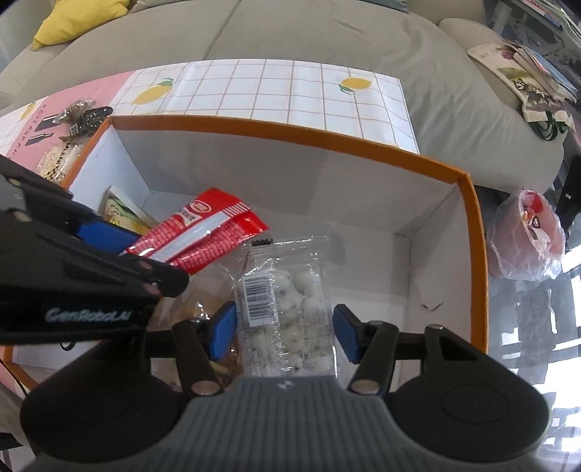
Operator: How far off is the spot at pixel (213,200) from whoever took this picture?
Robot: 19.2 cm.
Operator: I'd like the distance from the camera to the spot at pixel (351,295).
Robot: 24.4 cm.
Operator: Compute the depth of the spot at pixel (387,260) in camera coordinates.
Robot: 25.7 cm.
